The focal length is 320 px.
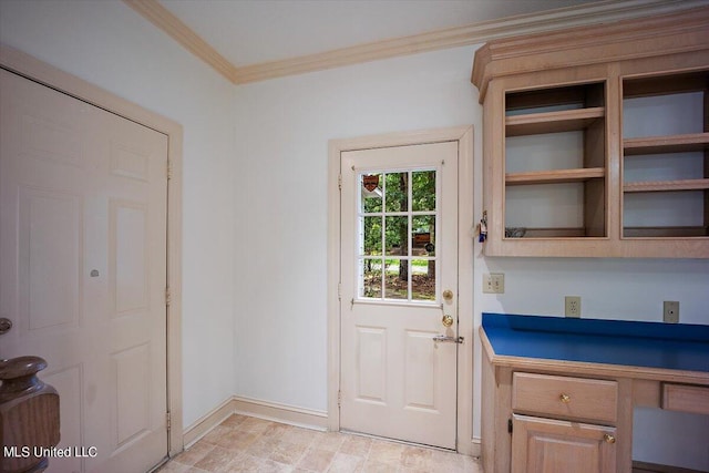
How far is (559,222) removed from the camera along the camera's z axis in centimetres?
182

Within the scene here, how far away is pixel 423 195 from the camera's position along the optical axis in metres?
2.05

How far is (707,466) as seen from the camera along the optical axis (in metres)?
1.66

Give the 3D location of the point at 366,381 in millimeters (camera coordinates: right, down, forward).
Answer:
(78, 976, 2141)

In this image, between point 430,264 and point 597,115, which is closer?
point 597,115

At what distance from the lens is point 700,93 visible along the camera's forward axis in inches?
64.7

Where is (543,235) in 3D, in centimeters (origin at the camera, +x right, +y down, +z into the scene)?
(108, -1, 182)

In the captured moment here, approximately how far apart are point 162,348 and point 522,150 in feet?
7.96

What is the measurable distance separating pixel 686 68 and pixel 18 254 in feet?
9.79

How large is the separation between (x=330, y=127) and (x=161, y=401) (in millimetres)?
2021

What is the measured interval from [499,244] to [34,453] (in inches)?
68.7

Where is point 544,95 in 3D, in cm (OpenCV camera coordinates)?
(107, -79, 180)

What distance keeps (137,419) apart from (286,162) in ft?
5.87

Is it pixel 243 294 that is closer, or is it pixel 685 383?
pixel 685 383

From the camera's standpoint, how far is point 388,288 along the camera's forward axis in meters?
2.12

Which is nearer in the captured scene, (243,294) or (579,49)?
(579,49)

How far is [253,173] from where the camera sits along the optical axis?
2.42 metres

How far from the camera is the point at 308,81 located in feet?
7.50

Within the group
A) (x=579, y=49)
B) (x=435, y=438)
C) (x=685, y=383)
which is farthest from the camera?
(x=435, y=438)

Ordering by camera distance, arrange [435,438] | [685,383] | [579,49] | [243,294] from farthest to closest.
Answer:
[243,294] > [435,438] > [579,49] > [685,383]

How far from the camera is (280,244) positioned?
2.34 meters

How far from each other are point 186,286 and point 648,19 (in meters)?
2.81

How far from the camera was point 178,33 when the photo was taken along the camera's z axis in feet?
6.35
